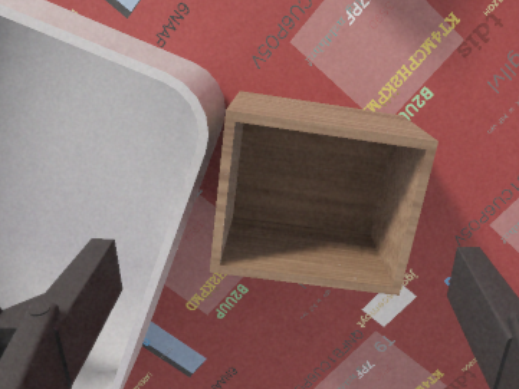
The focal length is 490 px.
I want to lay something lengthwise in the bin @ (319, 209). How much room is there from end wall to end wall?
Around 7.9 centimetres
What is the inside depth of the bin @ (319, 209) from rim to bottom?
Around 6.1 centimetres
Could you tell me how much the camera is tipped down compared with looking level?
Around 71 deg
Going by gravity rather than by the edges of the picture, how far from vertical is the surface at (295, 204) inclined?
Around 90 deg
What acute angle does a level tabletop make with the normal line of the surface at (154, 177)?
Around 90 deg
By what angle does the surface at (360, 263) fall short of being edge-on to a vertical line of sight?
Around 0 deg
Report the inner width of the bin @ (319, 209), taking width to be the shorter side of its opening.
Around 6.5 centimetres
